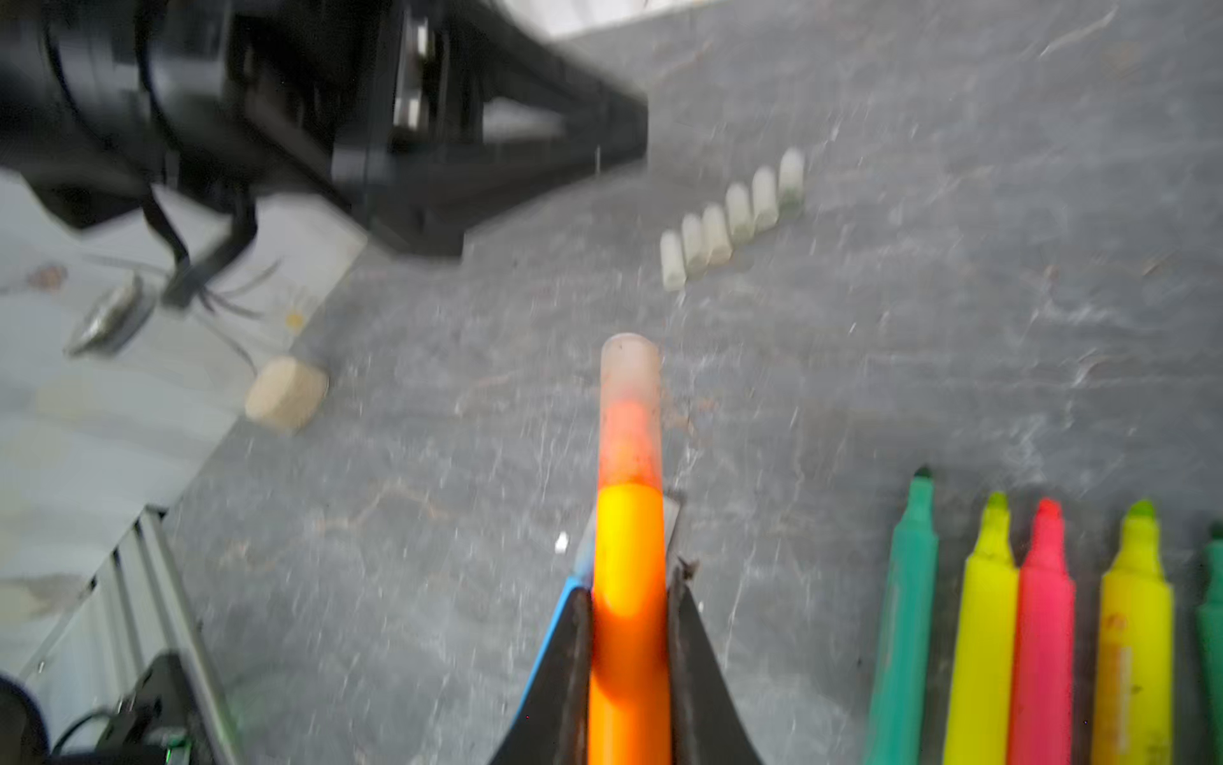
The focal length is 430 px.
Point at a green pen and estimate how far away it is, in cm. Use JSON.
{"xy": [894, 726], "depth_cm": 14.7}
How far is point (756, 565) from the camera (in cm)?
19.8
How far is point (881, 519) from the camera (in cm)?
18.6
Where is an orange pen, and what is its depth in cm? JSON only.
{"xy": [630, 678], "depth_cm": 7.2}
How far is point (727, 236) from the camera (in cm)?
28.5
